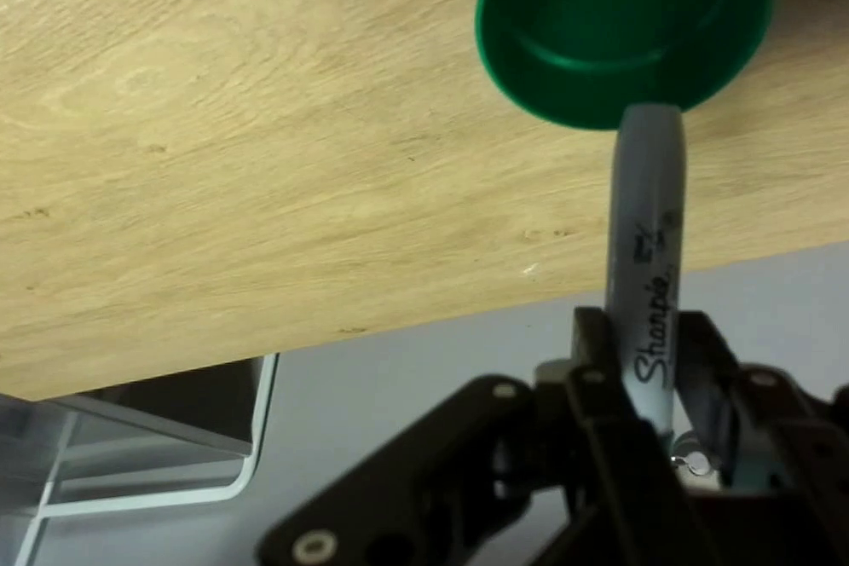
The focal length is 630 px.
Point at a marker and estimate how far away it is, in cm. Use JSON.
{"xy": [649, 151], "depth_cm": 15.7}
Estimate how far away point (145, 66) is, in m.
0.297
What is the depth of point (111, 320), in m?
0.549
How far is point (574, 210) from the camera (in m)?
0.401
